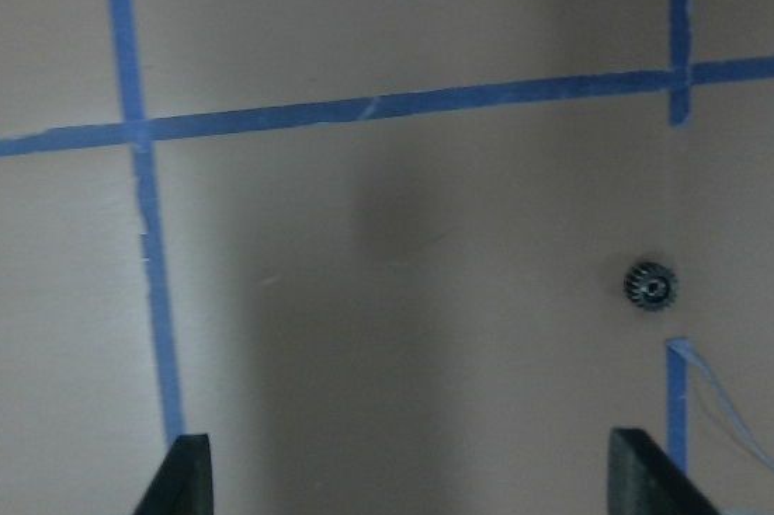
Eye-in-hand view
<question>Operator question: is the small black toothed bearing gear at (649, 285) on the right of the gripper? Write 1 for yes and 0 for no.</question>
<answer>1</answer>
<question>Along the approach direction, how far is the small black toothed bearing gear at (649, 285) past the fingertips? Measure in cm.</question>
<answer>15 cm</answer>
